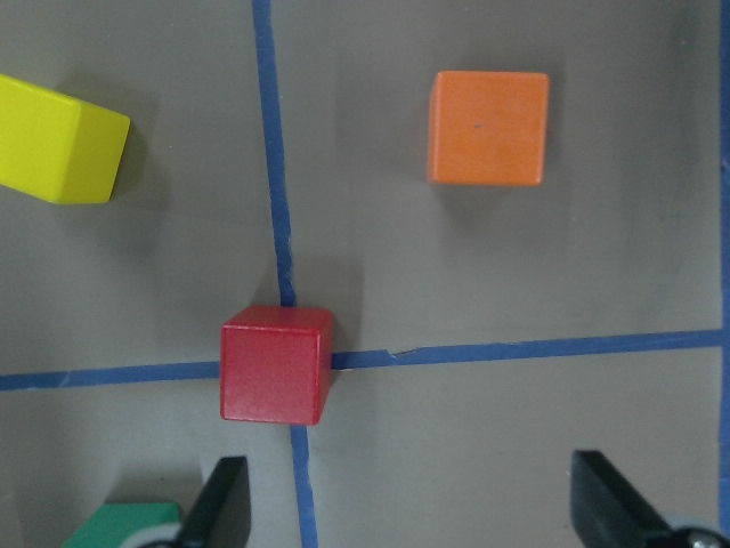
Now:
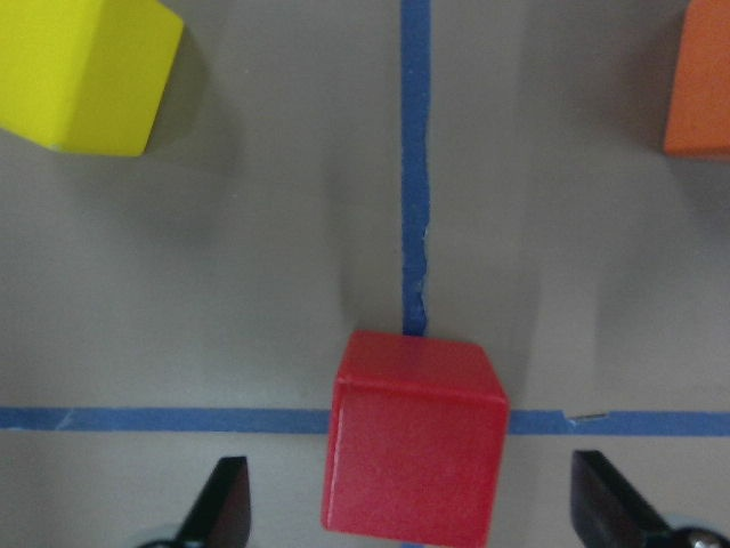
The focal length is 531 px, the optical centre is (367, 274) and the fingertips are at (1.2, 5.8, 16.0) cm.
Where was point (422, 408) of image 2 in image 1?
[273, 339]
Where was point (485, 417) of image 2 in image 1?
[310, 341]
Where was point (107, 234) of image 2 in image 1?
[88, 254]
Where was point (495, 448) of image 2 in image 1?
[318, 359]
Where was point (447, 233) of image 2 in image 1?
[302, 239]
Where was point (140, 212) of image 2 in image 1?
[109, 238]
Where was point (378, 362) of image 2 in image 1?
[253, 317]
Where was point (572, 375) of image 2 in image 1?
[389, 325]
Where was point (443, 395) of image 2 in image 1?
[284, 331]
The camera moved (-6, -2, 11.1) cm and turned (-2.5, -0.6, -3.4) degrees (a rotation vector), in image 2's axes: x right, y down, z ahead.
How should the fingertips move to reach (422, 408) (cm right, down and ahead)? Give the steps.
Match in image 1: (273, 339)
Lens distortion: small
With the camera's turn undone = (273, 339) rotated by (2.5, 0.6, 3.4) degrees = (276, 310)
Parallax in x = 276 − 422 = -146 px
Pixels from centre = 276 − 367 = -91 px
Depth = (focal length × move right − pixels from centre × move ahead) / parallax = (531 × (-6) − (-91) × 11.1) / (-146) = (-3186 − (-1010.1)) / (-146) = -2175.9 / (-146) = 14.9 cm
Right of the camera = (x − centre x) × depth / focal length = (422 − 367) × 14.9 / 531 = 1.5 cm
Down from the camera = (y − centre y) × depth / focal length = (408 − 274) × 14.9 / 531 = 3.8 cm
Offset = (right, down, depth) − fingertips = (1.5, 3.8, 14.9) − (1.2, 5.8, 16.0) = (0.3, -2.0, -1.1) cm
Between the fingers? no
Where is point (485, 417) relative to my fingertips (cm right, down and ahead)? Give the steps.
Match in image 1: (310, 341)
Lens distortion: small
With the camera's turn undone = (310, 341) rotated by (2.5, 0.6, 3.4) degrees = (313, 314)
Parallax in x = 313 − 485 = -172 px
Pixels from centre = 313 − 367 = -54 px
Depth = (focal length × move right − pixels from centre × move ahead) / parallax = (531 × (-6) − (-54) × 11.1) / (-172) = (-3186 − (-599.4)) / (-172) = -2586.6 / (-172) = 15.0 cm
Right of the camera = (x − centre x) × depth / focal length = (485 − 367) × 15.0 / 531 = 3.3 cm
Down from the camera = (y − centre y) × depth / focal length = (417 − 274) × 15.0 / 531 = 4.0 cm
Offset = (right, down, depth) − fingertips = (3.3, 4.0, 15.0) − (1.2, 5.8, 16.0) = (2.1, -1.8, -1.0) cm
Between the fingers? maybe
